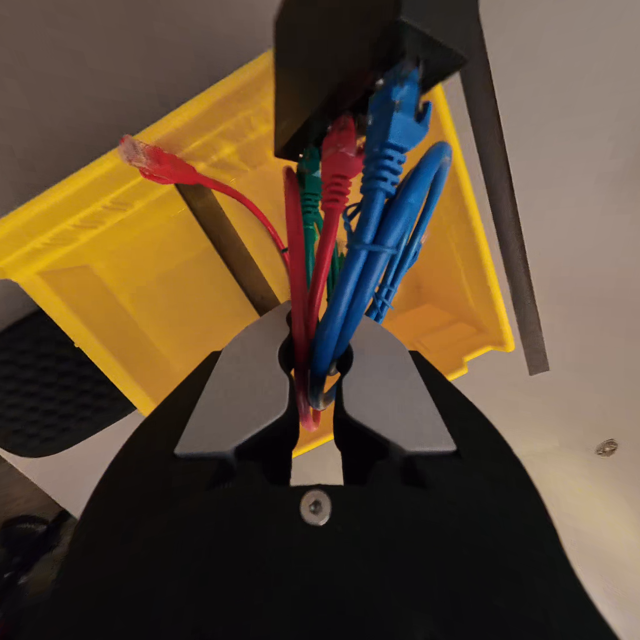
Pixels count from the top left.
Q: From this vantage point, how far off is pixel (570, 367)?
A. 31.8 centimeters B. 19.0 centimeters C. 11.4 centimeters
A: A. 31.8 centimeters
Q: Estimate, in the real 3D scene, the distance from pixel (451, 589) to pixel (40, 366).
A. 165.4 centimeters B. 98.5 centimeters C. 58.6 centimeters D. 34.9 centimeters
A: D. 34.9 centimeters
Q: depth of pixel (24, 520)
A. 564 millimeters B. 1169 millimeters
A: B. 1169 millimeters
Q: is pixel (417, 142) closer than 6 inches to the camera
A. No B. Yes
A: B. Yes
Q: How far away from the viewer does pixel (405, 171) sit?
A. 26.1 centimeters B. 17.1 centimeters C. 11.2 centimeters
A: B. 17.1 centimeters
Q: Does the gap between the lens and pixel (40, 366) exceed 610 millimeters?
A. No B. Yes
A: A. No
